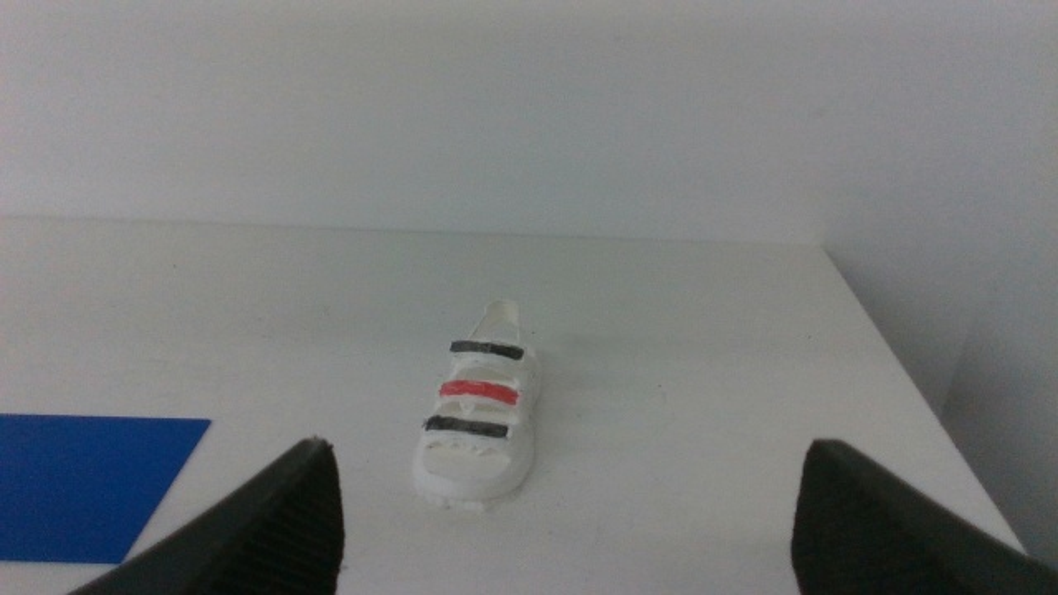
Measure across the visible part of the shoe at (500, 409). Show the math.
True size ≈ 5.3 cm
Endpoints: (439, 393), (535, 419)
Size in pixels = √((535 - 439)² + (419 - 393)²) = 99 px
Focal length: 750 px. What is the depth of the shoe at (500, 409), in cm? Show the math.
Depth = focal length × true size / size in pixels = 750 × 5.3 / 99 = 40.2 cm
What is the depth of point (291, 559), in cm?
9.6
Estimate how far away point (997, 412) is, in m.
0.631
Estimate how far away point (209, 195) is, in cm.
64.4
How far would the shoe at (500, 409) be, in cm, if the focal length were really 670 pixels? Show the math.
Depth = focal length × true size / size in pixels = 670 × 5.3 / 99 = 35.9 cm
